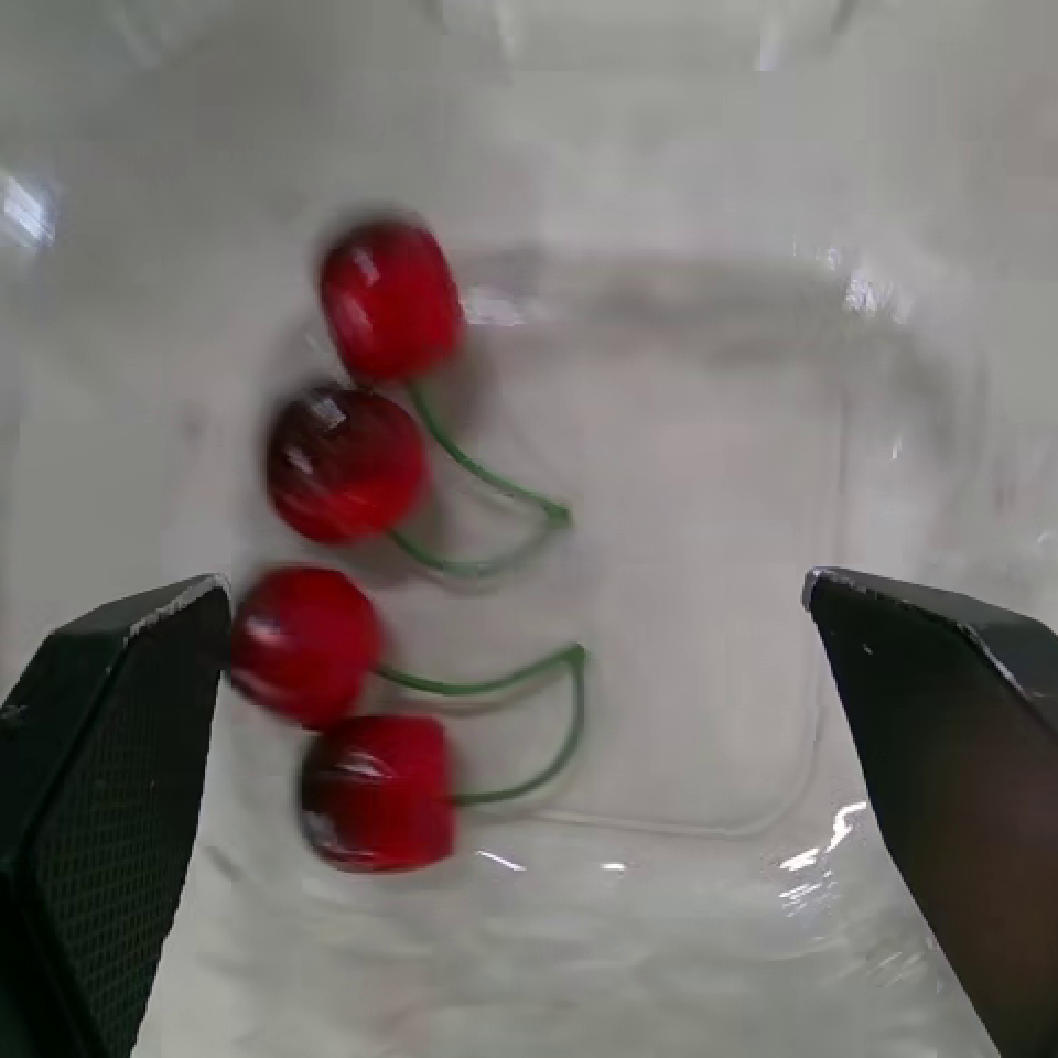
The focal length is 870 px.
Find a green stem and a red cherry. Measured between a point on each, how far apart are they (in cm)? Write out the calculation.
Green stem: at (571, 655), depth ≈ 17.4 cm
Red cherry: at (391, 303), depth ≈ 15.5 cm
Offset across the image ≈ 7.5 cm
Depth offset = 17.4 - 15.5 = 1.9 cm
Total distance = sqrt(offset across the image^2 + depth offset^2) = sqrt(7.5^2 + 1.9^2) = 7.7 cm
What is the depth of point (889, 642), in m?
0.085
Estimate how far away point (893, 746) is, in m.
0.084
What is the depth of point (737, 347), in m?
0.172
